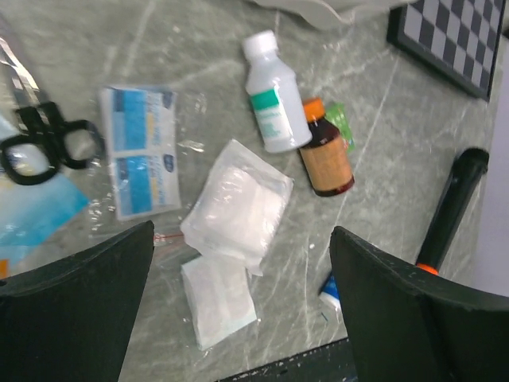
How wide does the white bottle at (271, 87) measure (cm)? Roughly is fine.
4 centimetres
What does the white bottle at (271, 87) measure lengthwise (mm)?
101 millimetres.
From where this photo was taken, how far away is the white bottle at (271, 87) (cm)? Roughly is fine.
I'd estimate 26 centimetres.
